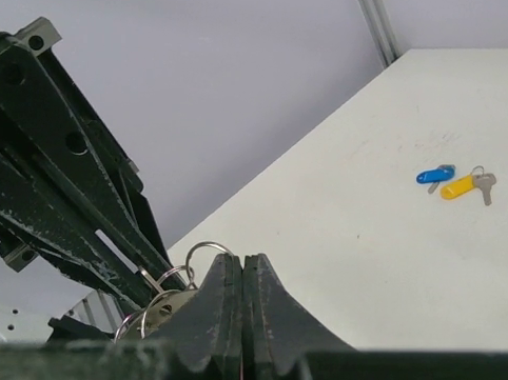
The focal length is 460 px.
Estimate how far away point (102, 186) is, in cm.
18.0
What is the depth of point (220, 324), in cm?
8.5
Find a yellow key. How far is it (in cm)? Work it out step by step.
Pixel: (460, 186)
Edges: (441, 196), (472, 180)
Size in pixels = √((472 − 441)² + (196 − 180)²) = 35 px
True size ≈ 4.1 cm
Distance = focal length × true size ÷ size in pixels = 460 × 4.1 ÷ 35 = 53.9 cm
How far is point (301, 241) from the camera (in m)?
0.622
